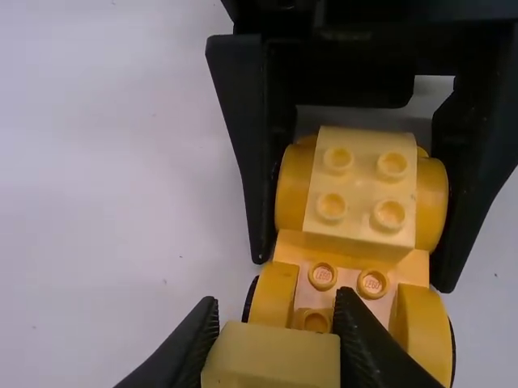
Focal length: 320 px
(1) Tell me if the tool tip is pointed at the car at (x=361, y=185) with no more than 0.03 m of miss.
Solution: nope
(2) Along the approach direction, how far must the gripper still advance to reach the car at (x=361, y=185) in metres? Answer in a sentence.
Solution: To be level with the car at (x=361, y=185), the gripper must still advance 0.019 m.
